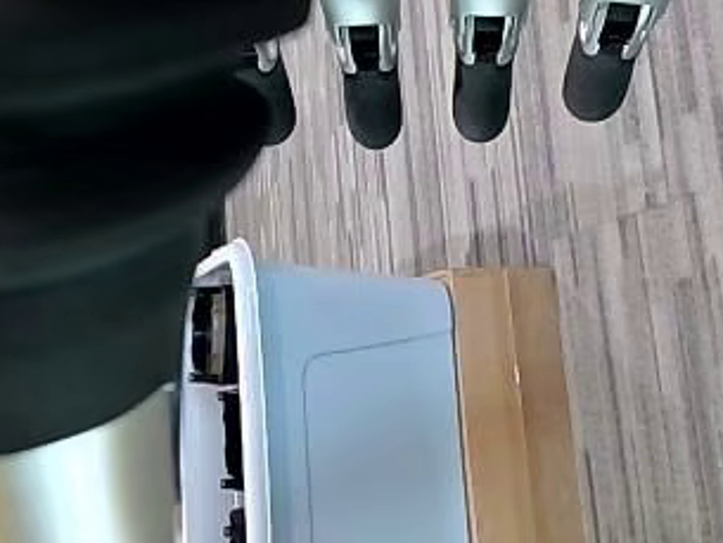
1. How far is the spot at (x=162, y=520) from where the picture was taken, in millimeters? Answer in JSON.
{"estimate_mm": 88}
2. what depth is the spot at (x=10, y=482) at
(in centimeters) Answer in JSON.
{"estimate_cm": 7.4}
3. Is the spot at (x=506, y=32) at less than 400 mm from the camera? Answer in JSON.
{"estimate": true}
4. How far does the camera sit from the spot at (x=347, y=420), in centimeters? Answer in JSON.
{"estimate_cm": 77.8}
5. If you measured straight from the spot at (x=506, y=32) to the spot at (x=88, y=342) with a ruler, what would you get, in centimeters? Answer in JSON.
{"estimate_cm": 11.8}
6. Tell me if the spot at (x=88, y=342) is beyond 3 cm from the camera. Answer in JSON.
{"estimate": true}
